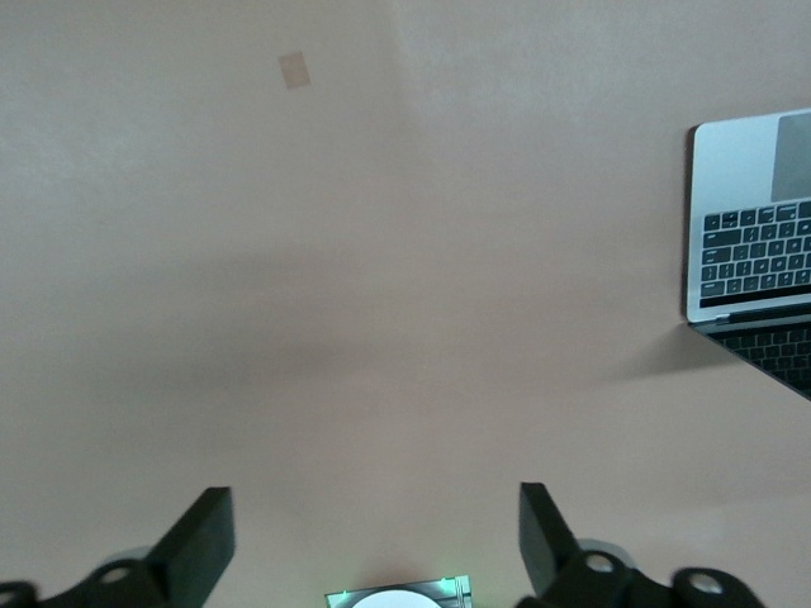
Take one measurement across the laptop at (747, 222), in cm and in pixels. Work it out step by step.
True size ≈ 23.7 cm
Edges: (747, 118), (747, 360)
Apparent size = 360 − 118 = 242 px
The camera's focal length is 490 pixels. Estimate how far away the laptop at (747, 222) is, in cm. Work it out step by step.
Distance = focal length × true size / apparent size = 490 × 23.7 / 242 = 48.0 cm
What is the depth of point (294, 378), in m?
0.553
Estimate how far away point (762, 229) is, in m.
0.514
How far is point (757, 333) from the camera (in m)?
0.508
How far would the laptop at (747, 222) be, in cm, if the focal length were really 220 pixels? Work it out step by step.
Distance = focal length × true size / apparent size = 220 × 23.7 / 242 = 21.5 cm
